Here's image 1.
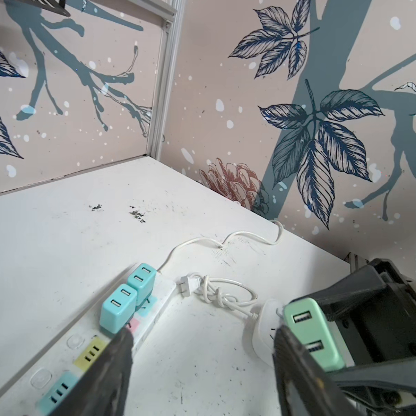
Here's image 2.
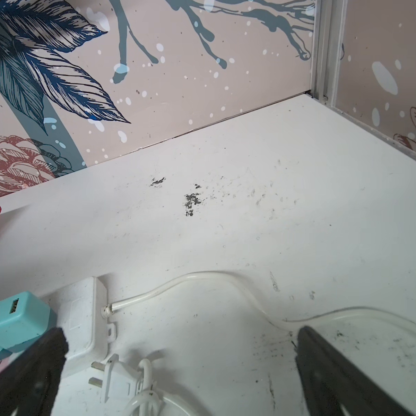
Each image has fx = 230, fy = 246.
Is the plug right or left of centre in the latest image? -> left
